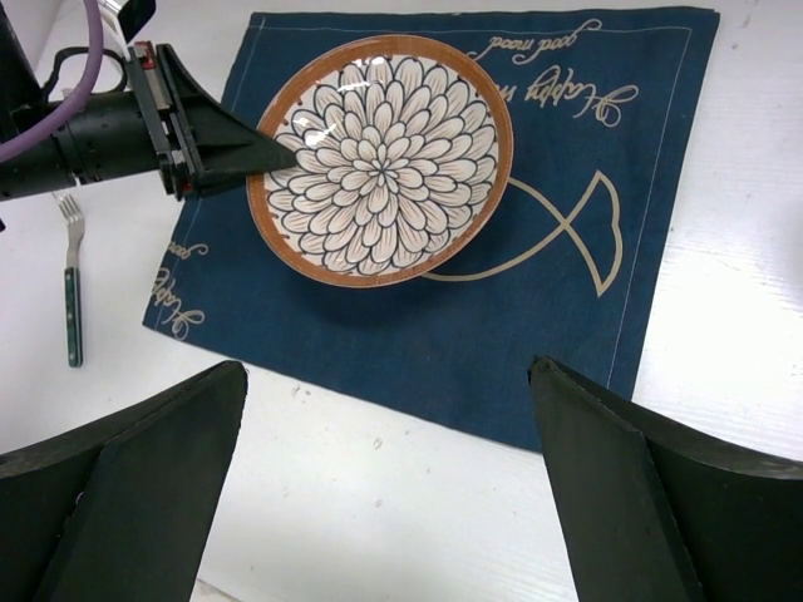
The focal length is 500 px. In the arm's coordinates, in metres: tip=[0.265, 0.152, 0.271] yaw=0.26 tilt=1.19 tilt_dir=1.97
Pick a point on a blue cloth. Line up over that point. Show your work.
Blue cloth: at (600, 84)
Where the gripper would land: (506, 417)
Error right in the picture ≈ 0.098 m
Error up in the picture ≈ 0.262 m
Picture right, in the arm's axes = (cos(yaw), sin(yaw)) = (cos(0.26), sin(0.26)) = (0.966, 0.257)
Picture up, in the arm's axes = (-sin(yaw), cos(yaw)) = (-0.257, 0.966)
Move = error right * picture right + error up * picture up = 0.098 * (0.966, 0.257) + 0.262 * (-0.257, 0.966) = (0.027, 0.278) m
Target = tip + move = (0.265, 0.152) + (0.027, 0.278) = (0.292, 0.430) m
Length of the move = sqrt(0.027^2 + 0.278^2) = 0.279 m
Lined up to begin with (within 0.02 m)? 0.279 >= 0.02, so no
